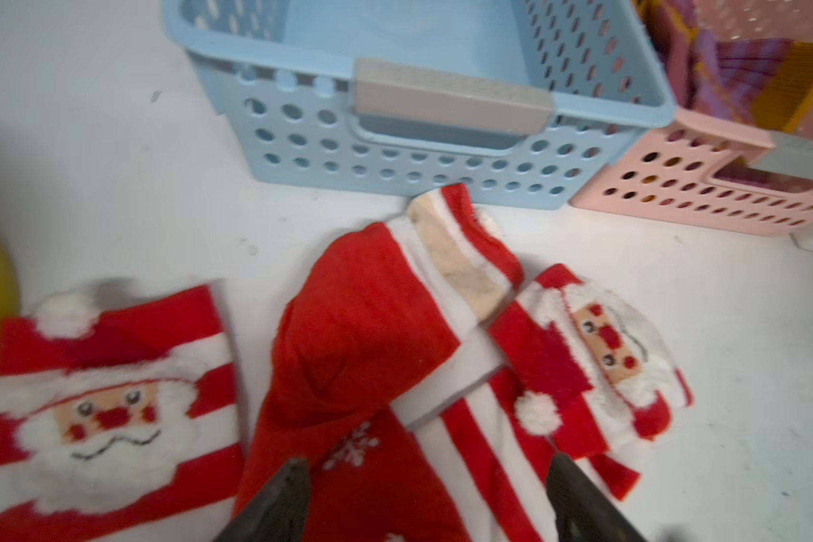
Centering the claw on the light-blue basket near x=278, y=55 means moving it 5.0 centimeters left and 10.3 centimeters up.
The arm's lateral step to align the jaws with the Santa sock near x=113, y=462 is 11.7 centimeters left.
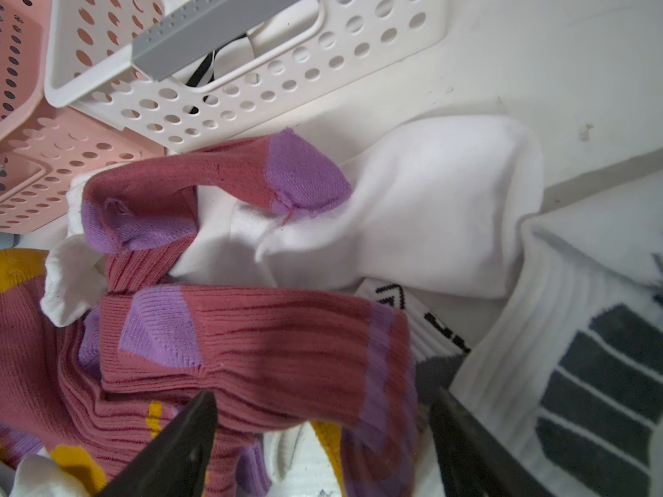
Centering the claw on the white basket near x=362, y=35 means moving it 1.9 centimeters right and 11.4 centimeters up.
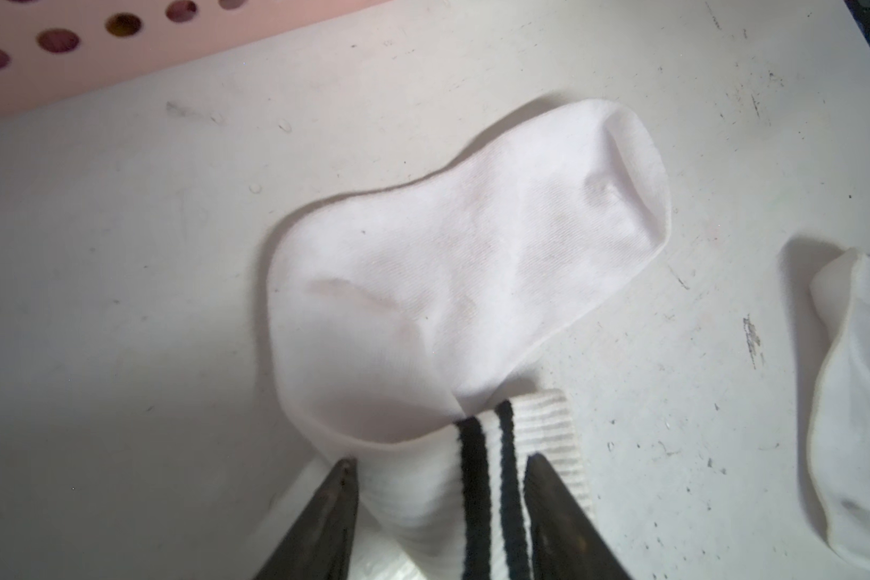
Centering the claw on the pink basket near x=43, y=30 means moving it 9.4 centimeters left and 9.7 centimeters up.
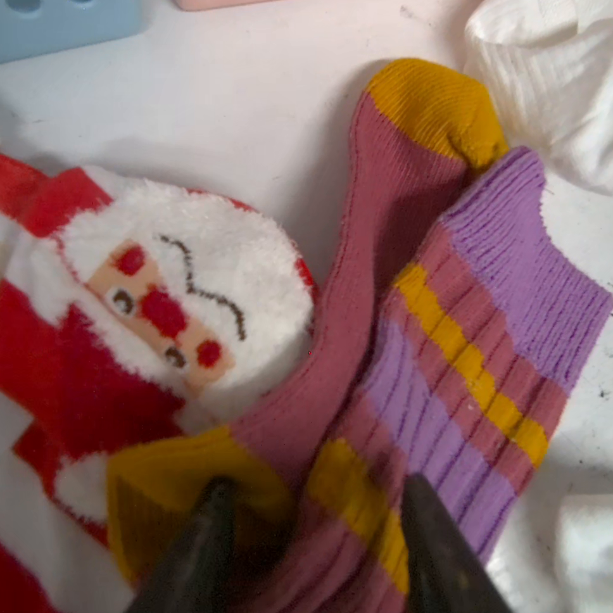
Centering the claw on the sock near x=597, y=91 means moving it 9.0 centimeters right and 7.0 centimeters up.
